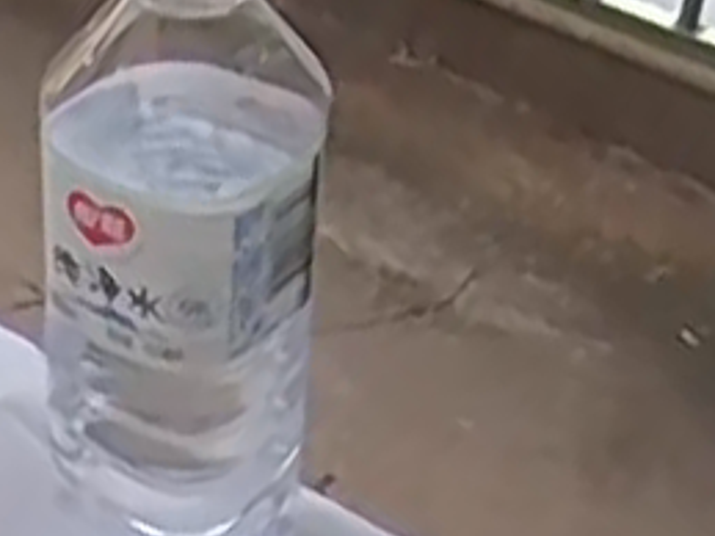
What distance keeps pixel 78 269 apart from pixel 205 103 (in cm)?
5.7

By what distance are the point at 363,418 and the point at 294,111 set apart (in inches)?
40.49

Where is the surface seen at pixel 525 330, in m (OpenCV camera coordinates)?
(0.157, 0.058, 1.620)

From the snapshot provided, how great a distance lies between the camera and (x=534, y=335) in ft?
5.27

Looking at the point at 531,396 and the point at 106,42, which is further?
the point at 531,396

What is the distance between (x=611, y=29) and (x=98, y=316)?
1.51 meters

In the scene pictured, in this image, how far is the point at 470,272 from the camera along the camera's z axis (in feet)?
5.53

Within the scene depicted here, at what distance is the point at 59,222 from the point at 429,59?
1.65 metres

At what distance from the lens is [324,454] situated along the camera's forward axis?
1433 millimetres

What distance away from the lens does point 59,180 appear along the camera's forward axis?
1.351ft

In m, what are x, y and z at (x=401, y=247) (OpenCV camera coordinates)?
(0.044, -0.020, 1.714)

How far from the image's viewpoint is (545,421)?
4.947 feet

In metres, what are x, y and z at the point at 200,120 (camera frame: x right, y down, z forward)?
(-0.040, -0.038, 0.442)

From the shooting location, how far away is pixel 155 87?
44.6cm

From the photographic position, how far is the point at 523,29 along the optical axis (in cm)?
193.9

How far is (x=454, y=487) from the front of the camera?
1383mm

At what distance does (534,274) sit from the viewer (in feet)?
5.52

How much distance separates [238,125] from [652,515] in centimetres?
100.4

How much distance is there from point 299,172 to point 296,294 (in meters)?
0.03
